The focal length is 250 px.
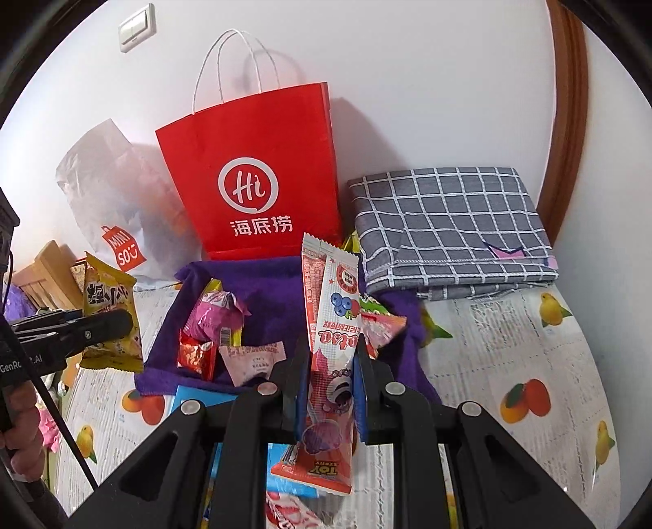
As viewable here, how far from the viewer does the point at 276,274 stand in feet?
1.24

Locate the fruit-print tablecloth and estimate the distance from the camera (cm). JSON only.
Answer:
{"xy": [510, 345], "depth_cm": 25.7}

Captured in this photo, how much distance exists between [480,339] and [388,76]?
1.319 feet

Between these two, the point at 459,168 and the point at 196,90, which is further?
the point at 459,168

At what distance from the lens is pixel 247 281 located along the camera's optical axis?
1.258 feet

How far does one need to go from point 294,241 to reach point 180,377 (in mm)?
241

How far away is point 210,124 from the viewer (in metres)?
0.23

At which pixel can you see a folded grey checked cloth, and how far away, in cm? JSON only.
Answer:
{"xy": [452, 228], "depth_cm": 34.4}

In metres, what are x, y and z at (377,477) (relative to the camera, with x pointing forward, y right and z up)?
(0.179, 0.044, -0.191)

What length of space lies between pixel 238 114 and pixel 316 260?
0.778 ft

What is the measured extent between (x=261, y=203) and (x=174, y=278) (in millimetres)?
227

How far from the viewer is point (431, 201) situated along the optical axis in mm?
377

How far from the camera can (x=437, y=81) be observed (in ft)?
0.93

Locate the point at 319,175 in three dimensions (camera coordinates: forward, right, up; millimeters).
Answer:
(292, -14, 124)

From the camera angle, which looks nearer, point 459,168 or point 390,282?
point 390,282

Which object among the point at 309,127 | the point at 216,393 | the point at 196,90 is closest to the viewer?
the point at 216,393

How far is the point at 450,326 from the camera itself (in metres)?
0.29

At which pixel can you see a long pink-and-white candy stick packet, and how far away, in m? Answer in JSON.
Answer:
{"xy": [331, 345], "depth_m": 0.101}

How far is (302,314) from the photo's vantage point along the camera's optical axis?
33.0cm

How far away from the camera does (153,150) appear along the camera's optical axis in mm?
350
